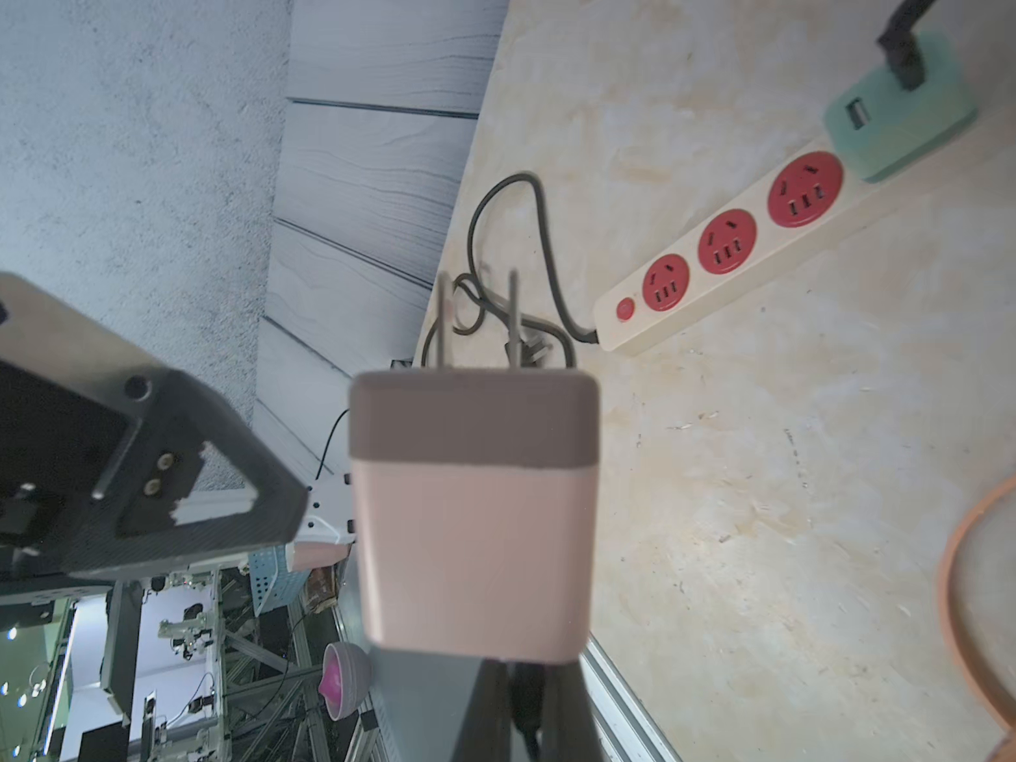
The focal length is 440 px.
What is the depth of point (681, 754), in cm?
31.9
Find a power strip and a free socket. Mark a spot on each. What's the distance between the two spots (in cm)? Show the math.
Power strip: at (733, 249), depth: about 27.6 cm
Free socket: at (805, 190), depth: about 24.5 cm
Gap across the image: about 3.1 cm
Depth gap = 27.6 - 24.5 = 3.1 cm
Straight-line distance = sqrt(gap across the image^2 + depth gap^2) = sqrt(3.1^2 + 3.1^2) = 4.4 cm
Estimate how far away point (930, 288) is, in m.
0.222
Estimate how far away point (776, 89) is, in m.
0.286
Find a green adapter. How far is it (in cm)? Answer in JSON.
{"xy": [898, 114], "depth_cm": 18.2}
